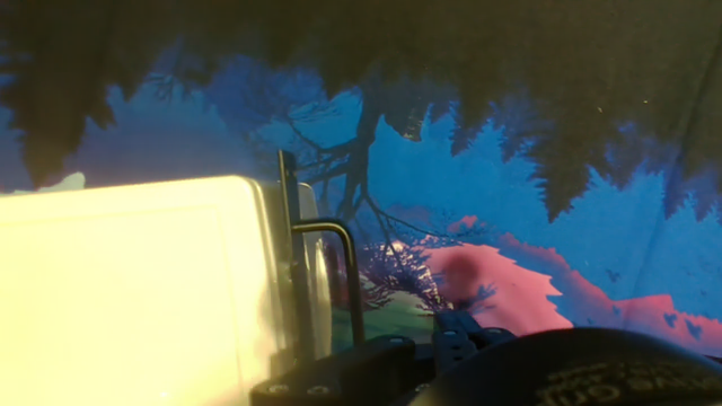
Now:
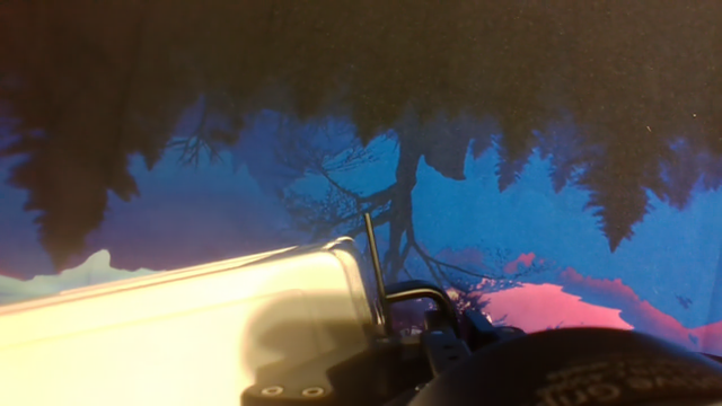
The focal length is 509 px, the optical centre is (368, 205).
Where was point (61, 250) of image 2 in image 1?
[39, 169]
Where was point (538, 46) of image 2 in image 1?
[504, 21]
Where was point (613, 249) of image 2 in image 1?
[551, 220]
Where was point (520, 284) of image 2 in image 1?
[461, 244]
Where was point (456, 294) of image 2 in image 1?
[400, 247]
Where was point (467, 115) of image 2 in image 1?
[429, 80]
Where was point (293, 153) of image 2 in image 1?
[262, 100]
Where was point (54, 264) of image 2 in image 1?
[33, 181]
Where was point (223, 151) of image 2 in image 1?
[196, 91]
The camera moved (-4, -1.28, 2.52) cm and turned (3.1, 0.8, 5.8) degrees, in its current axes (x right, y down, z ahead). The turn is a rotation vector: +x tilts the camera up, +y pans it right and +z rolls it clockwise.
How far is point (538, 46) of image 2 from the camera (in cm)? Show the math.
Match in image 1: (504, 21)
Lens distortion: small
With the camera's turn undone = (504, 21) rotated by (-3.1, -0.8, -5.8) degrees = (477, 40)
Shift in x = 477 - 538 = -61 px
Pixels from centre = 477 - 368 = 109 px
Depth = (focal length × move right - pixels from centre × move ahead) / shift = (509 × (-4) - 109 × 2.52) / (-61) = (-2036 - 274.68) / (-61) = -2310.68 / (-61) = 37.9 cm
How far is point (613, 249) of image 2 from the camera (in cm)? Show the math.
Match in image 1: (551, 220)
Lens distortion: small
With the camera's turn undone = (551, 220) rotated by (-3.1, -0.8, -5.8) degrees = (545, 229)
Shift in x = 545 - 613 = -68 px
Pixels from centre = 545 - 368 = 177 px
Depth = (focal length × move right - pixels from centre × move ahead) / shift = (509 × (-4) - 177 × 2.52) / (-68) = (-2036 - 446.04) / (-68) = -2482.04 / (-68) = 36.5 cm
